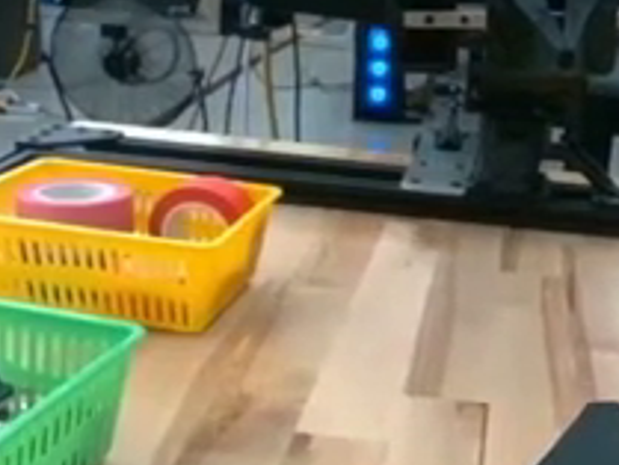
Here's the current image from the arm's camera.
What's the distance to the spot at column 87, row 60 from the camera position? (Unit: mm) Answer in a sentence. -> Along the camera's viewing axis, the spot at column 87, row 60 is 4026 mm out.
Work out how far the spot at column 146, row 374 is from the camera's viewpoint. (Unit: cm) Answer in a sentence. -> Relative to the camera, the spot at column 146, row 374 sits at a depth of 55.7 cm.
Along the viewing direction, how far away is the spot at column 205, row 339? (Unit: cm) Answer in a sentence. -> The spot at column 205, row 339 has a depth from the camera of 59.8 cm.
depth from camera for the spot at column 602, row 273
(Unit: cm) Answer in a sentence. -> From the lens, the spot at column 602, row 273 is about 71.0 cm away.
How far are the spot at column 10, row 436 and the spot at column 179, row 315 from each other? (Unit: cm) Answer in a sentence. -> In the real scene, the spot at column 10, row 436 and the spot at column 179, row 315 are separated by 20.6 cm, point to point.
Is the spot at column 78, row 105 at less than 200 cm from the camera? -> no
